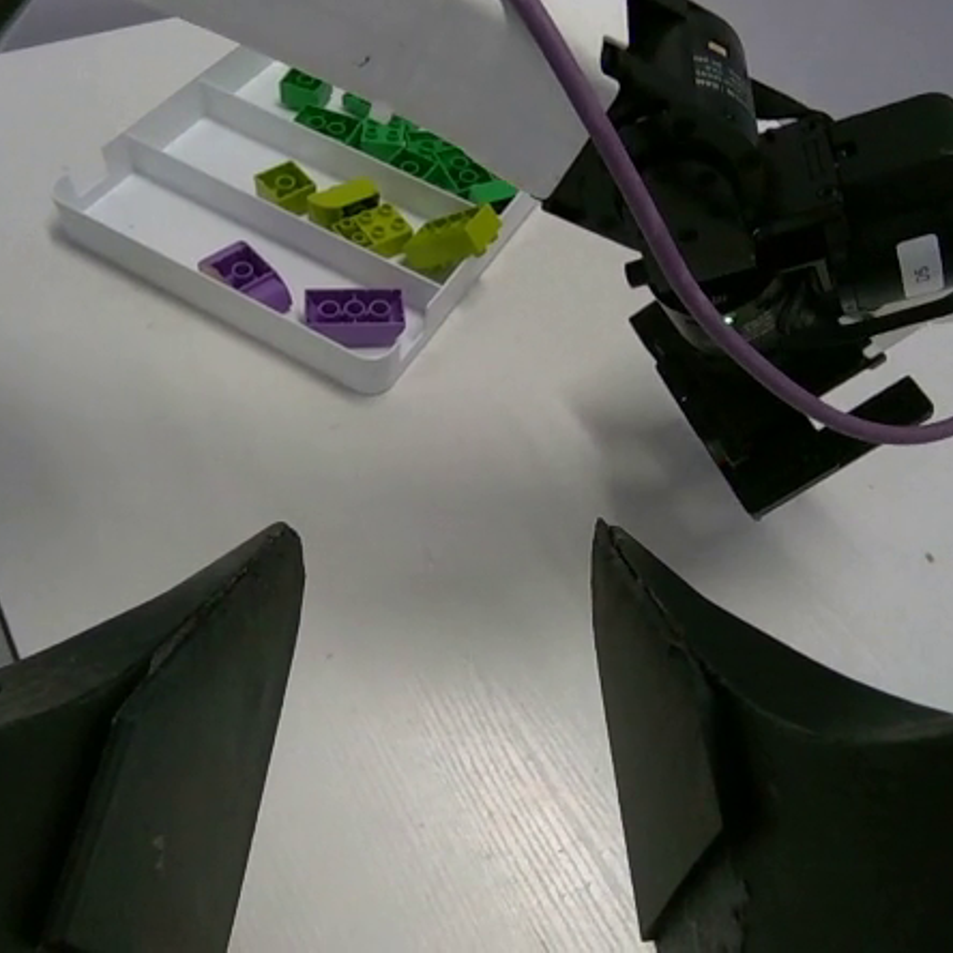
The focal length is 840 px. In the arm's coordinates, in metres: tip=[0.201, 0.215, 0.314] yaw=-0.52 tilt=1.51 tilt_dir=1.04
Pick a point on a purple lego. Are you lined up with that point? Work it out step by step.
Purple lego: at (363, 318)
Spot straight below the gripper: (385, 855)
Error right in the picture ~ -0.038 m
Error up in the picture ~ 0.309 m
Picture right, in the arm's axes = (cos(yaw), sin(yaw)) = (cos(-0.52), sin(-0.52)) = (0.868, -0.497)
Picture up, in the arm's axes = (-sin(yaw), cos(yaw)) = (0.497, 0.868)
Move = error right * picture right + error up * picture up = -0.038 * (0.868, -0.497) + 0.309 * (0.497, 0.868) = (0.121, 0.287) m
Goal = tip + move = (0.201, 0.215) + (0.121, 0.287) = (0.322, 0.502) m
Length of the move = sqrt(0.121**2 + 0.287**2) = 0.311 m
Lined up (within 0.02 m)? 0.311 >= 0.02, so no
